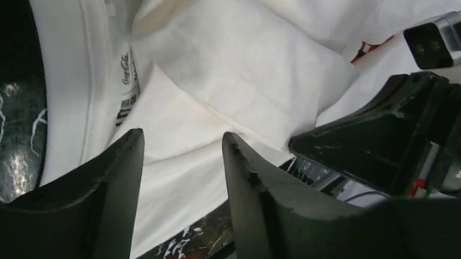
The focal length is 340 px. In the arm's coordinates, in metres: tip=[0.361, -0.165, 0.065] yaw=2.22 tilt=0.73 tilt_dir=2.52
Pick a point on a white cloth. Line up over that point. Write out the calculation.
White cloth: pixel (255, 14)
Where the gripper would land: (128, 91)
Error right in the picture ≈ 0.075 m
Error up in the picture ≈ 0.028 m
Picture right, in the arm's axes = (cos(yaw), sin(yaw)) = (cos(2.22), sin(2.22)) = (-0.605, 0.797)
Picture up, in the arm's axes = (-sin(yaw), cos(yaw)) = (-0.797, -0.605)
Move = error right * picture right + error up * picture up = 0.075 * (-0.605, 0.797) + 0.028 * (-0.797, -0.605) = (-0.068, 0.043) m
Goal = tip + move = (0.361, -0.165) + (-0.068, 0.043) = (0.293, -0.122) m
Length of the move = sqrt((-0.068)^2 + 0.043^2) = 0.080 m
Lined up to begin with (within 0.02 m)? 0.080 >= 0.02, so no
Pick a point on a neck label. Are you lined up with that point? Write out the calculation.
Neck label: pixel (129, 70)
Where the gripper would land: (128, 91)
Error right in the picture ≈ 0.003 m
Error up in the picture ≈ 0.012 m
Picture right, in the arm's axes = (cos(yaw), sin(yaw)) = (cos(2.22), sin(2.22)) = (-0.605, 0.797)
Picture up, in the arm's axes = (-sin(yaw), cos(yaw)) = (-0.797, -0.605)
Move = error right * picture right + error up * picture up = 0.003 * (-0.605, 0.797) + 0.012 * (-0.797, -0.605) = (-0.011, -0.005) m
Goal = tip + move = (0.361, -0.165) + (-0.011, -0.005) = (0.350, -0.170) m
Length of the move = sqrt((-0.011)^2 + (-0.005)^2) = 0.012 m
Lined up (within 0.02 m)? 0.012 < 0.02, so yes
